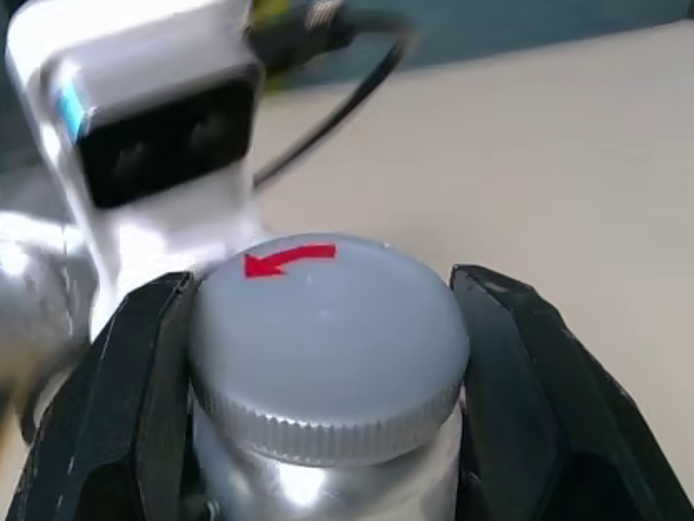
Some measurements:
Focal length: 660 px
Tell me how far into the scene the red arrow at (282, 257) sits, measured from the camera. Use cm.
That's 12.7 centimetres.

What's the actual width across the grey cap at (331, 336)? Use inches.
Approximately 1.8 inches.

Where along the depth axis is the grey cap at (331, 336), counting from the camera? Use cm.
Estimated at 10.9 centimetres.

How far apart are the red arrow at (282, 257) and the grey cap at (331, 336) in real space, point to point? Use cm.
Roughly 2.4 centimetres in a straight line.

